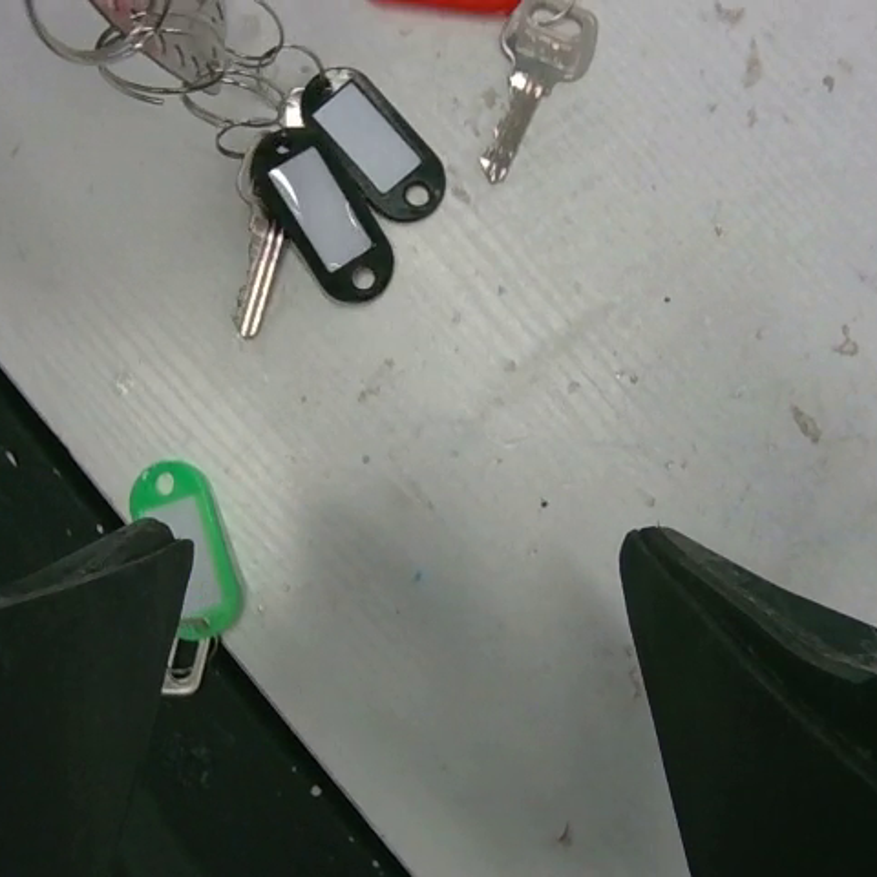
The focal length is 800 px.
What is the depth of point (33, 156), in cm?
22.4
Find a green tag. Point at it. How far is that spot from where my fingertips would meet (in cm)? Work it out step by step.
Where the fingertips would meet: pixel (400, 534), depth ~ 14.9 cm
Green tag: pixel (172, 494), depth ~ 21.4 cm
Ahead = object depth - fingertip depth = 21.4 - 14.9 = 6.5 cm
Right of the fingertips ~ -6.3 cm
Down from the fingertips ~ -0.3 cm
Distance = sqrt(ahead**2 + right**2 + down**2) = sqrt(6.5**2 + (-6.3)**2 + (-0.3)**2) = 9.1 cm
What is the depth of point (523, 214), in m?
0.215
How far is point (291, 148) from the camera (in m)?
0.218
